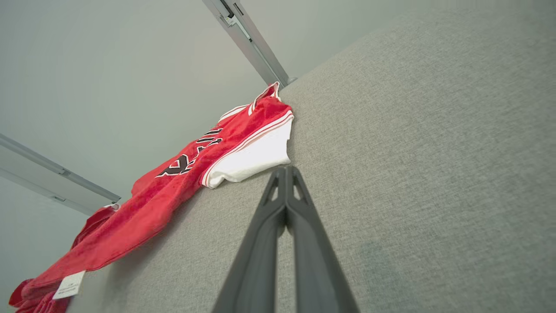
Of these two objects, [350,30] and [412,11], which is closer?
[412,11]

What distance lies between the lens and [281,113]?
0.974ft

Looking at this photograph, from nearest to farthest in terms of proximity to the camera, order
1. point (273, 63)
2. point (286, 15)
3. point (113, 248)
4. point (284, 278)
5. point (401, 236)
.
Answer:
point (401, 236), point (284, 278), point (113, 248), point (286, 15), point (273, 63)

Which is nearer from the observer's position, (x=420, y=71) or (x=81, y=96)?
(x=420, y=71)

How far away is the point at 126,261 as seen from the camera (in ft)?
1.078

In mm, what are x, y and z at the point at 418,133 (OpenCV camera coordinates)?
(117, -18, 176)

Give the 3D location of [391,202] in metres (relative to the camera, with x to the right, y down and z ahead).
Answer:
(0.084, 0.035, 0.156)

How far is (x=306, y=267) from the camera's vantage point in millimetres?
60

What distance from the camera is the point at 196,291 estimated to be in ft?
0.692

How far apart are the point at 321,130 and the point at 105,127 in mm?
905

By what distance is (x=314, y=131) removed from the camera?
9.91 inches

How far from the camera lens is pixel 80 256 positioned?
270 millimetres

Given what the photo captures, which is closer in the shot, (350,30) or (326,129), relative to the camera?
(326,129)

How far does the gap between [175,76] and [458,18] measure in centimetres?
71.2

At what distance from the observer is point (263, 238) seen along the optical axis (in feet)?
0.223

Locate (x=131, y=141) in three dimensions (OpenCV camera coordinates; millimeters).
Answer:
(-588, -55, 853)

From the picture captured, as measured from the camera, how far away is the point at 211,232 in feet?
0.810

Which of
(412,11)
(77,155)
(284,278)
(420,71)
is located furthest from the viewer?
(77,155)

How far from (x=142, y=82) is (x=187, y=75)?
156 mm

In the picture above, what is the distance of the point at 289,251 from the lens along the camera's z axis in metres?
0.178

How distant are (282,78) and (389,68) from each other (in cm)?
50.3

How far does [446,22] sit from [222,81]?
0.607 metres

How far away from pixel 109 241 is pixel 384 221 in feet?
1.095
